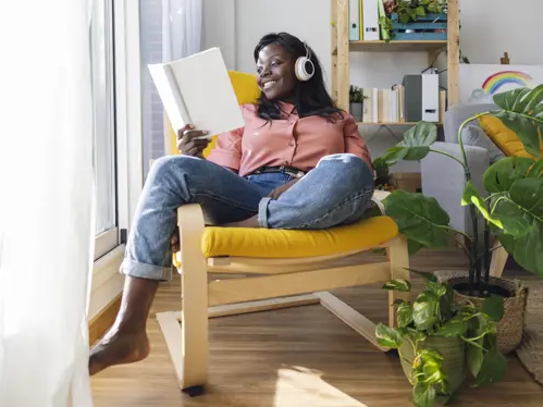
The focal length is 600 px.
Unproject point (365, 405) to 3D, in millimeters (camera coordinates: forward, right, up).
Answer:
(1347, 211, -455)

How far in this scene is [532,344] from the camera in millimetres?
1679

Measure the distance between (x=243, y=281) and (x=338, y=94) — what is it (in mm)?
1925

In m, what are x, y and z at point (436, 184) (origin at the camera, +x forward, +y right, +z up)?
(2.63, 0.74, 0.08)

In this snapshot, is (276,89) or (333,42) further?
(333,42)

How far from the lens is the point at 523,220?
4.40 feet

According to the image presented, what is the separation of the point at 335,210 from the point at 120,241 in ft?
3.48

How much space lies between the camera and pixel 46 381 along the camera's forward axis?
2.80 ft

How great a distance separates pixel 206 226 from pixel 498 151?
157 centimetres

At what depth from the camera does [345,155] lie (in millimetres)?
1594

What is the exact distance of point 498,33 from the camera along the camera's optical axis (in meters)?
3.63

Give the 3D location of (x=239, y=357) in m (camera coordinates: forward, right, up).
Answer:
(1.65, -0.09, -0.42)

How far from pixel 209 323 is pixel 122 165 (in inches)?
29.2

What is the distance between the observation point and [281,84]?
79.4 inches

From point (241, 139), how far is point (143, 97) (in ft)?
1.88

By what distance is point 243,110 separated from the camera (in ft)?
6.88

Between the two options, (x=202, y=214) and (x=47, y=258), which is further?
(x=202, y=214)

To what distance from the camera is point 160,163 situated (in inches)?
60.2

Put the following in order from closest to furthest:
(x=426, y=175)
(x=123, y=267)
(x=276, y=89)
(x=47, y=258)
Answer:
(x=47, y=258)
(x=123, y=267)
(x=276, y=89)
(x=426, y=175)

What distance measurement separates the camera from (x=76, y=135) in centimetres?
92

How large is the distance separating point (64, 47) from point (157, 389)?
0.88 m

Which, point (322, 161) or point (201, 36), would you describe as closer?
point (322, 161)

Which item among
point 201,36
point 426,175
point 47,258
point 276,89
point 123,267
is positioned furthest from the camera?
point 201,36
